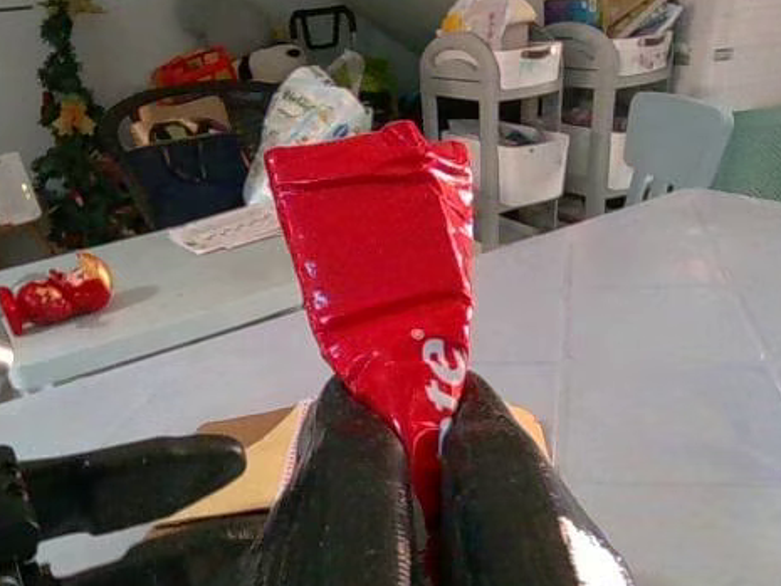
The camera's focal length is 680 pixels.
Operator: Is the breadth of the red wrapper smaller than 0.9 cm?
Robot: Nope.
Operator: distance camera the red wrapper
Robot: Approx. 8.8 cm.
